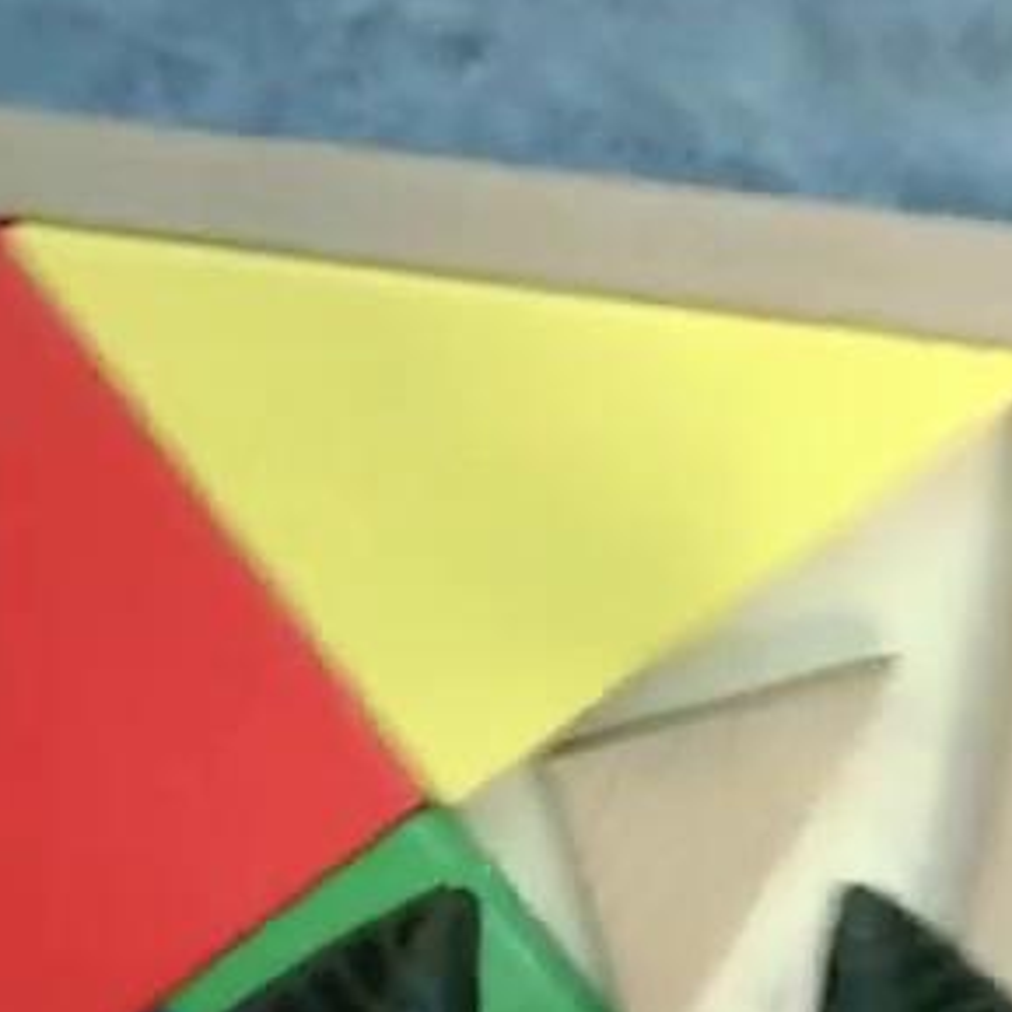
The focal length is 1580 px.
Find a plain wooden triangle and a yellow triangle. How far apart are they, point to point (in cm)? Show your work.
Plain wooden triangle: pixel (681, 807), depth ≈ 15.4 cm
Yellow triangle: pixel (502, 491), depth ≈ 14.4 cm
Offset across the image ≈ 3.4 cm
Depth offset = 15.4 − 14.4 = 1.0 cm
Total distance = √(offset across the image² + depth offset²) = √(3.4² + 1.0²) = 3.5 cm
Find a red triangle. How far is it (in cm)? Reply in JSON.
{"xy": [169, 765], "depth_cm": 15.4}
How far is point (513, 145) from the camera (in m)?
0.147
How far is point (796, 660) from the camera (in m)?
0.152
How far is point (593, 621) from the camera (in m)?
0.145
